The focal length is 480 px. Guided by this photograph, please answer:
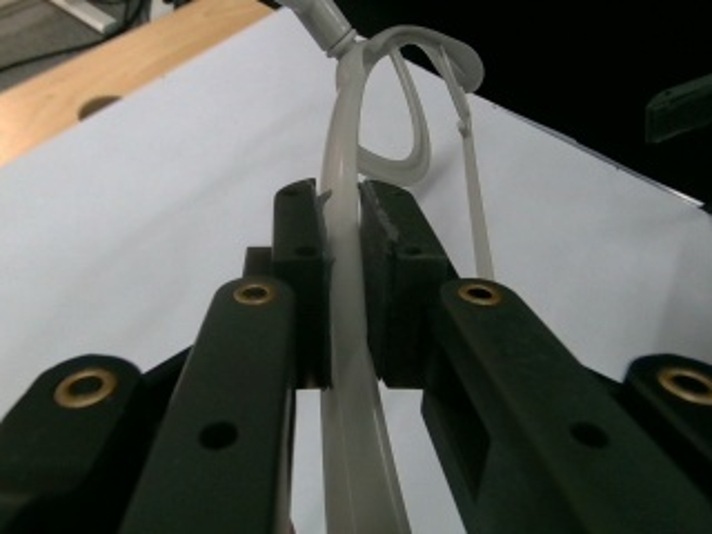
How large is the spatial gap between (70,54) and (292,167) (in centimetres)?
148.9

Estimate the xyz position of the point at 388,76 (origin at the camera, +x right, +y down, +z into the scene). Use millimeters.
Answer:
(30, -186, 475)

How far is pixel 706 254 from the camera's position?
0.41 metres

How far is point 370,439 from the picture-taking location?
0.08 m

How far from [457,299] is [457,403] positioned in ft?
0.06

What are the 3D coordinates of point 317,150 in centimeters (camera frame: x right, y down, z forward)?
(-3.3, -9.7, 39.8)

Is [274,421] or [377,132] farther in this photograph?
[377,132]

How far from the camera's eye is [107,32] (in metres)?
1.51

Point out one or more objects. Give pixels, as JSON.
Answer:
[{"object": "pale hanger", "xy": [352, 134]}]

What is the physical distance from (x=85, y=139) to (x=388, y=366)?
36.5cm

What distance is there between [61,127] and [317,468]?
353 millimetres

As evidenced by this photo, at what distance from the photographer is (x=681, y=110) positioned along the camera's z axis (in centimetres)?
24.6

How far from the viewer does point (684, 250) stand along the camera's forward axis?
411mm

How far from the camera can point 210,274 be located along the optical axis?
0.31 meters

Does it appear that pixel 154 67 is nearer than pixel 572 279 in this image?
No

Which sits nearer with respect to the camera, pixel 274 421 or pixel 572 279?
pixel 274 421

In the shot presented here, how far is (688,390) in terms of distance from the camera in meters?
0.07

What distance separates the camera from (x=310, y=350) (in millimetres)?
88
